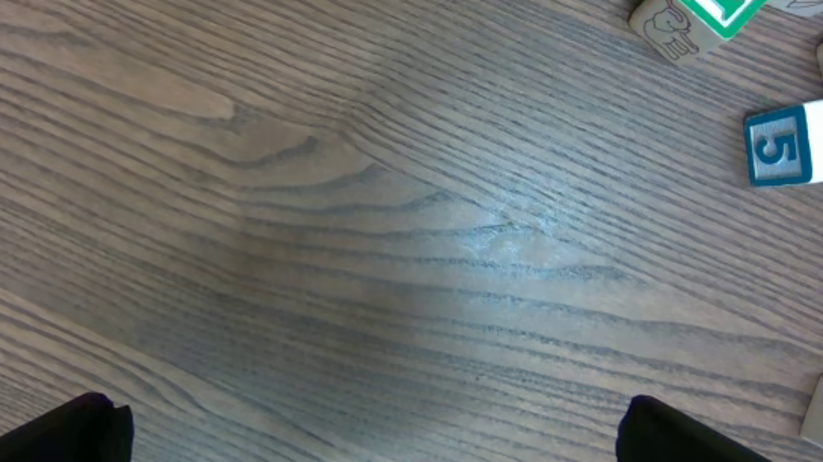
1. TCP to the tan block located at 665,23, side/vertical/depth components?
12.2 cm to the right, then 6.8 cm up, then 14.1 cm forward.
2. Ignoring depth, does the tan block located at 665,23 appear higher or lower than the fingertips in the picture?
Higher.
